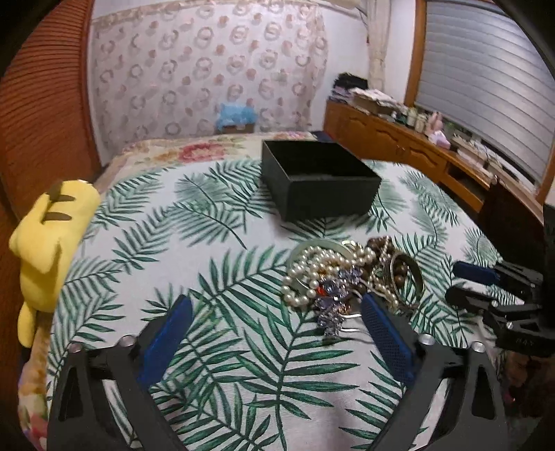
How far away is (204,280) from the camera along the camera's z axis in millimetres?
182

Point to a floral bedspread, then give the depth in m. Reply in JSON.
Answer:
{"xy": [194, 151], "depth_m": 1.084}

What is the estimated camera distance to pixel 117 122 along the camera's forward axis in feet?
4.560

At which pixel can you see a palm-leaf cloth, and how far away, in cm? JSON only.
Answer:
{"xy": [215, 249], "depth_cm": 21.0}

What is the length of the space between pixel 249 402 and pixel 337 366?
0.070 metres

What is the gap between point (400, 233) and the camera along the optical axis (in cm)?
25.4

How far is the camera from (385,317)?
0.274 ft

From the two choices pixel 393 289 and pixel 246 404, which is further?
pixel 393 289

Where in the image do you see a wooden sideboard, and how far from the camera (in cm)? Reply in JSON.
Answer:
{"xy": [391, 142], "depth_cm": 134.6}

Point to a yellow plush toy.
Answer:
(48,239)

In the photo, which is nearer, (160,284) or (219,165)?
(160,284)

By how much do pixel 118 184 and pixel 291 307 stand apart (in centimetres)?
34.9

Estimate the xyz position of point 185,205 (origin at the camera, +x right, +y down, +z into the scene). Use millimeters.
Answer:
(-119, -40, 259)

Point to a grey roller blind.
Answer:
(485,79)

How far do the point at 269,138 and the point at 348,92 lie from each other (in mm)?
1161

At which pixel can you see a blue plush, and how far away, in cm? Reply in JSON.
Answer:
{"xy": [237, 112], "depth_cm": 176.9}

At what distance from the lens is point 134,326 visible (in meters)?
0.138

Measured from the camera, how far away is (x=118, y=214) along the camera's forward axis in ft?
0.775

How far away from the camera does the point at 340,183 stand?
22.6cm

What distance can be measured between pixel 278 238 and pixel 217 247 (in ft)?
0.212

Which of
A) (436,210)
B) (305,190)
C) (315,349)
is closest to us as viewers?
(315,349)

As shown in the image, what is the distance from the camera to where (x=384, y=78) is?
151.3 cm

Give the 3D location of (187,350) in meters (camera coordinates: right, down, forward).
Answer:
(-0.068, 0.086, 0.134)
